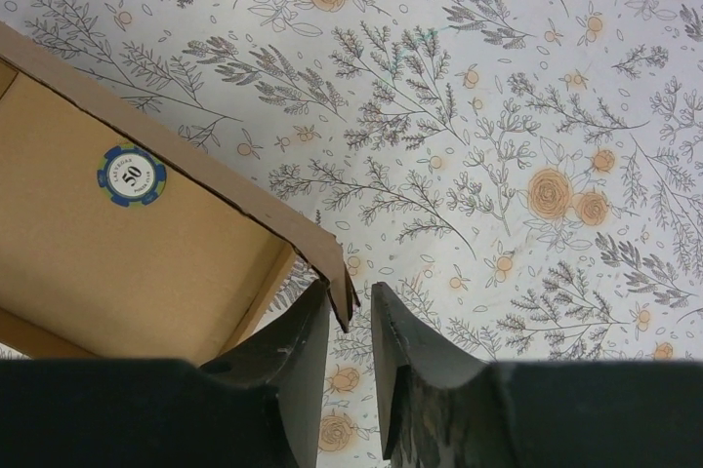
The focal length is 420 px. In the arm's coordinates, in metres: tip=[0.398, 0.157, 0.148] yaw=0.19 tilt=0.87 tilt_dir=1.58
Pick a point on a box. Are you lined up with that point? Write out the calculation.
Box: at (78, 275)
Going straight down, the gripper lands at: (309, 261)
Gap right in the image ≈ -0.145 m
Gap up in the image ≈ -0.006 m
Image right, in the arm's axes = (cos(yaw), sin(yaw)) = (cos(0.19), sin(0.19)) = (0.982, 0.189)
Image up, in the arm's axes = (-sin(yaw), cos(yaw)) = (-0.189, 0.982)
Move = gap right × image right + gap up × image up = -0.145 × (0.982, 0.189) + (-0.006) × (-0.189, 0.982) = (-0.141, -0.033) m
Goal = tip + move = (0.398, 0.157) + (-0.141, -0.033) = (0.257, 0.124) m
Distance to move = √((-0.141)² + (-0.033)²) = 0.145 m
Lined up (within 0.02 m)? 0.145 ≥ 0.02, so no
